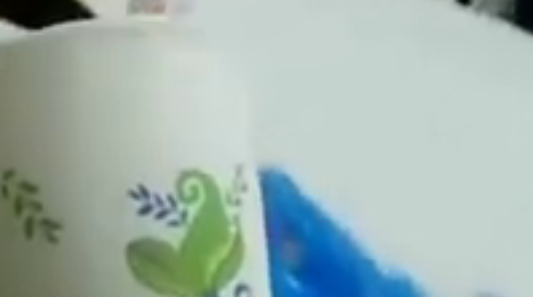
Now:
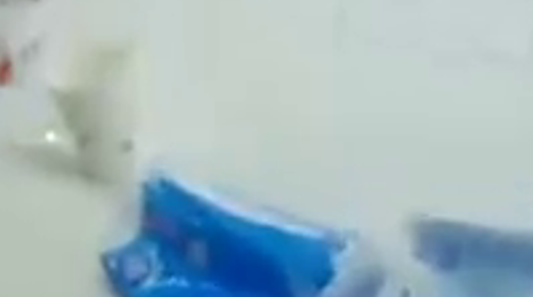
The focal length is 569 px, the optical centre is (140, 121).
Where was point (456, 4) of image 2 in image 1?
out of view
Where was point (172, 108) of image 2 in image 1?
[282, 121]
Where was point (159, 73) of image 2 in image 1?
[275, 86]
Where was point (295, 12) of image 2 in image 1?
[409, 83]
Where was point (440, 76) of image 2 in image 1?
[522, 188]
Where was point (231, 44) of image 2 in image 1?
[346, 87]
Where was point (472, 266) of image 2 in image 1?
out of view
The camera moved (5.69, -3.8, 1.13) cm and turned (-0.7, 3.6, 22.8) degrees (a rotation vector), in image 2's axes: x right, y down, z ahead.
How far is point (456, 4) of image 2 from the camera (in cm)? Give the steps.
Same point in image 1: out of view, so can't triangulate
Estimated depth ~ 53.3 cm
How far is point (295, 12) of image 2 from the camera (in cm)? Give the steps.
Same point in image 1: (409, 83)
Lens distortion: too large to triangulate
Estimated depth ~ 60.2 cm
